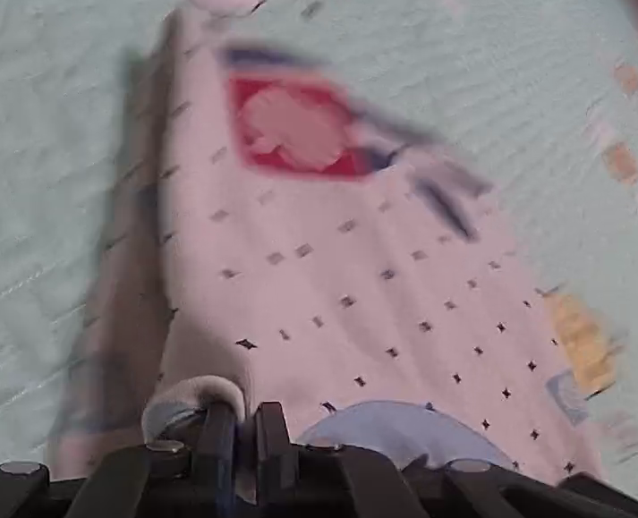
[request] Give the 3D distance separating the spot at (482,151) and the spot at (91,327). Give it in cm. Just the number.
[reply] 32.5
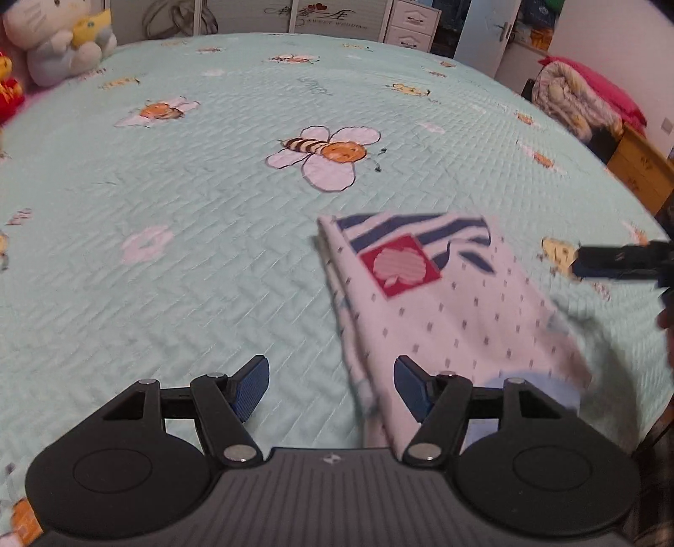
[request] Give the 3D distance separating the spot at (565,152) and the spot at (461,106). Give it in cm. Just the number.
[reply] 36.6
